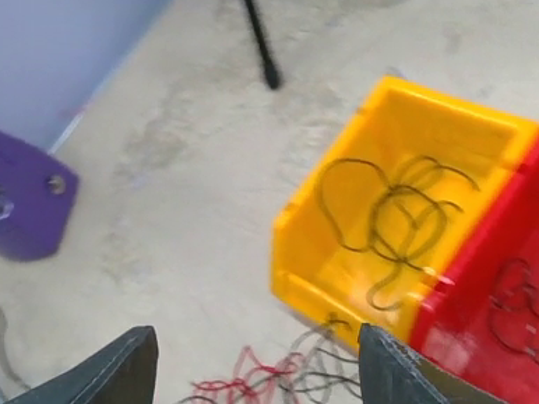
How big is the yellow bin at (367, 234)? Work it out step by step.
Actual size ~ 18.0 cm
Edge pixels: (314, 321), (456, 100)
Size in pixels = sqrt((456 - 314)**2 + (321 - 100)**2) = 263 px
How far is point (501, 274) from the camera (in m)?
0.381
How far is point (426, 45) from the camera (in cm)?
49.7
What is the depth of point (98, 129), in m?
0.653
